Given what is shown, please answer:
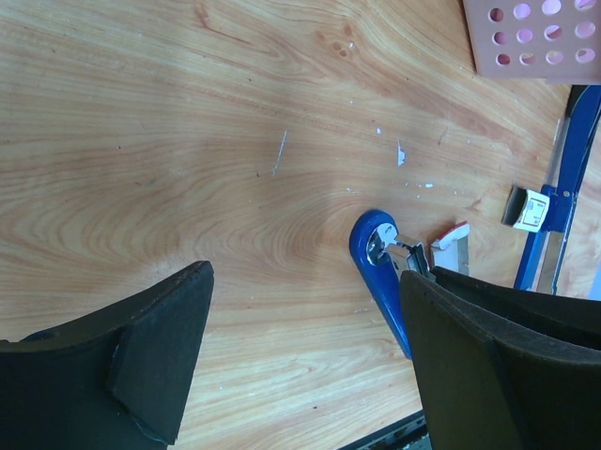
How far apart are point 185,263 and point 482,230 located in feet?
0.900

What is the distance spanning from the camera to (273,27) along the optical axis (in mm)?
162

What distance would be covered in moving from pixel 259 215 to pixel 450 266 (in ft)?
0.641

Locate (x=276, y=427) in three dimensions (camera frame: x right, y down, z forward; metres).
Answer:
(-0.019, 0.127, 0.232)

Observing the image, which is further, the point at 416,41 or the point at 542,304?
the point at 416,41

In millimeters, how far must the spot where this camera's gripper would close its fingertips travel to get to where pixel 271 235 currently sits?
47

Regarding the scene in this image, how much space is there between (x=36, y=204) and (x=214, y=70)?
0.084 meters

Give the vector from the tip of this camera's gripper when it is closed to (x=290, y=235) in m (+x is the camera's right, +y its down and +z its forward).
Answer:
(-0.008, -0.014, 0.049)

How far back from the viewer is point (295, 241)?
0.202m

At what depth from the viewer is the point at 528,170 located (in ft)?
1.191

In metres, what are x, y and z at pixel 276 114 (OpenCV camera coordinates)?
(-0.014, -0.054, 0.174)

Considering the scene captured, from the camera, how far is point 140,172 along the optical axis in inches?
5.66

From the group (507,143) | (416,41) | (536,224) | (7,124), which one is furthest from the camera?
(536,224)

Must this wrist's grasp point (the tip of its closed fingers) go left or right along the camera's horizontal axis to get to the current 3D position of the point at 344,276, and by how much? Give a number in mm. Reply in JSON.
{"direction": "right", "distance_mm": 25}

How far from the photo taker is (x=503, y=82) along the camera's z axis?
29.2cm

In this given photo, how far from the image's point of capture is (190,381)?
125mm

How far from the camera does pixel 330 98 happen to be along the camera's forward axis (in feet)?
0.627

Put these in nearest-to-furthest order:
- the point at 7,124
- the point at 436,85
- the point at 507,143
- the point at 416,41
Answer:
the point at 7,124 < the point at 416,41 < the point at 436,85 < the point at 507,143

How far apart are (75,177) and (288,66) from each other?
10.3 centimetres

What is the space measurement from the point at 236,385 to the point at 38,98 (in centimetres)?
16.2

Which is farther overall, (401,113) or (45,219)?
(401,113)

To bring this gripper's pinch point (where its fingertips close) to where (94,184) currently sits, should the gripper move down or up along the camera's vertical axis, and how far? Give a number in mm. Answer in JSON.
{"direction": "up", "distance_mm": 35}

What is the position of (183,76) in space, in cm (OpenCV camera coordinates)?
(-4.9, -6.0, 14.4)

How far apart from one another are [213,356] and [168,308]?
96mm

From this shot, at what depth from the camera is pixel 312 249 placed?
211mm

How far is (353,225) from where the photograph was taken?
8.94 inches

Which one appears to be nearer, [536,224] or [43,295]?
[43,295]
